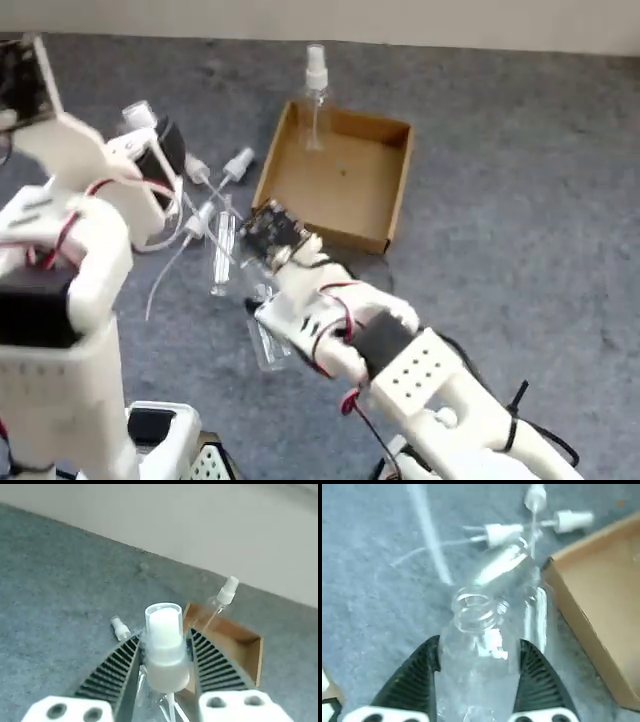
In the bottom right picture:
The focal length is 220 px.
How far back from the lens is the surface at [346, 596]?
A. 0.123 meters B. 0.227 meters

B

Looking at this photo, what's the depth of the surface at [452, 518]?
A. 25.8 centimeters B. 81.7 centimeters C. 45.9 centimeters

A

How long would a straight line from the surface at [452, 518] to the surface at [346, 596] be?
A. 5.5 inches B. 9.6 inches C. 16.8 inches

A

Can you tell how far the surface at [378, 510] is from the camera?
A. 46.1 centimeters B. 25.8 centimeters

B

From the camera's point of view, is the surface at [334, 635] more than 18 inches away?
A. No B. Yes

A

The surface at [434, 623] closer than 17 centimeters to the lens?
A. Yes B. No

B

